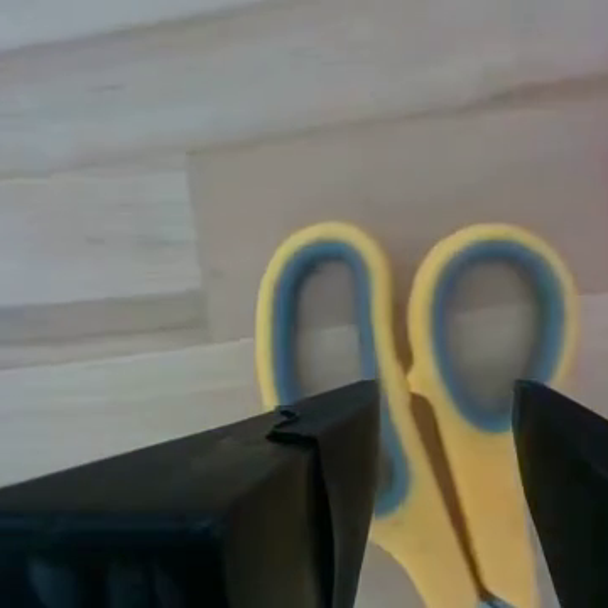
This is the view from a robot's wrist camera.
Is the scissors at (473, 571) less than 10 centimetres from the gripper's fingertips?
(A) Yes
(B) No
A
